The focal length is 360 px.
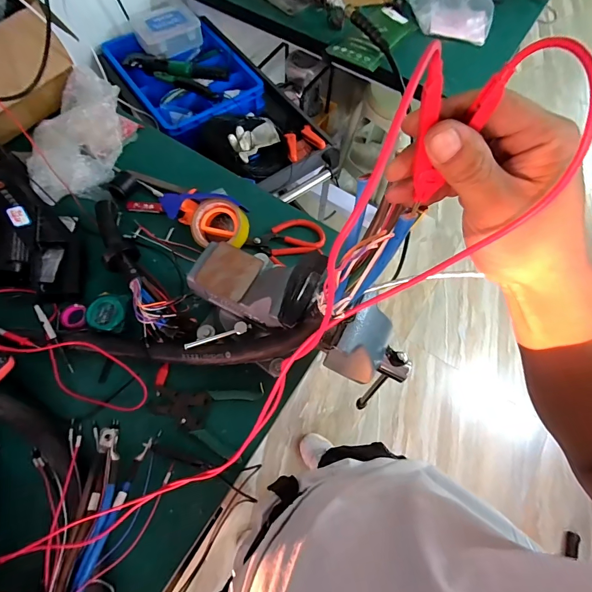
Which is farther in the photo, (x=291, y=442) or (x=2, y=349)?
(x=291, y=442)

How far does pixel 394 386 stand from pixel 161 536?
1070 mm

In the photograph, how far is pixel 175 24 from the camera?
1.002 metres

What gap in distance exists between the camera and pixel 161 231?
69.4cm

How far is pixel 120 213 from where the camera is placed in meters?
0.697

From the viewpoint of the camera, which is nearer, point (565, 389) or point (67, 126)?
point (565, 389)

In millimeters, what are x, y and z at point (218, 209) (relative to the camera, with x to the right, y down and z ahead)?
(-141, -156, 654)

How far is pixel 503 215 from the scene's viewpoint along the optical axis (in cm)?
18.9

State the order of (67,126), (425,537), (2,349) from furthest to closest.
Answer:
(67,126), (2,349), (425,537)

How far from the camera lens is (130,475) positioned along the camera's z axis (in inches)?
19.44

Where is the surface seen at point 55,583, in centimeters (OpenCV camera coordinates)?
(-29.0, 34.6, 44.0)

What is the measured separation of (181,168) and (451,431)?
1.273 metres

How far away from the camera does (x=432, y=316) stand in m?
1.495

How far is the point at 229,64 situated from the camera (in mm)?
1024

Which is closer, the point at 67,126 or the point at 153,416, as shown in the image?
the point at 153,416

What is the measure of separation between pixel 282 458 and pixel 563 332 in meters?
1.220

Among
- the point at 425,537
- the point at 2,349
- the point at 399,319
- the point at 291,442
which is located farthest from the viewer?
the point at 399,319

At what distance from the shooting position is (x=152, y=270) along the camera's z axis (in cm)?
64.5

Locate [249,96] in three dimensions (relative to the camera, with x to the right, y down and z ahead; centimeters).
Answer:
(-12.3, -52.4, 94.7)

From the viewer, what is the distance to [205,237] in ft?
2.222

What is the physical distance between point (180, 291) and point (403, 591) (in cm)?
52.8

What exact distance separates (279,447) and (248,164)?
964mm

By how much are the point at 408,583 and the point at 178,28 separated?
1.267 metres
